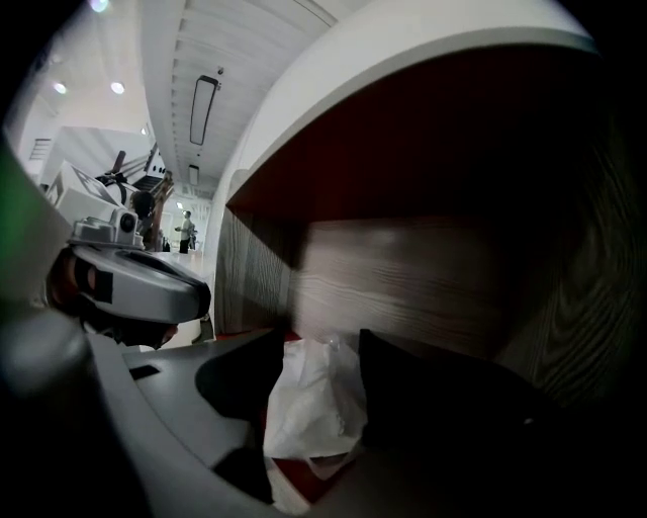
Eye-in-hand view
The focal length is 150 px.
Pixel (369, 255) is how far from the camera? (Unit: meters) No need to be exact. 0.18
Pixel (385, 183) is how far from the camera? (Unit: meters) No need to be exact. 0.10
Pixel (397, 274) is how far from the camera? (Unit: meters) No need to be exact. 0.15
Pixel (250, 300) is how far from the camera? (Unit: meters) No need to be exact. 0.23
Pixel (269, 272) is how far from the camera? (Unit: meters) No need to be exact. 0.25
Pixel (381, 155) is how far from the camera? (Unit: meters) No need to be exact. 0.07
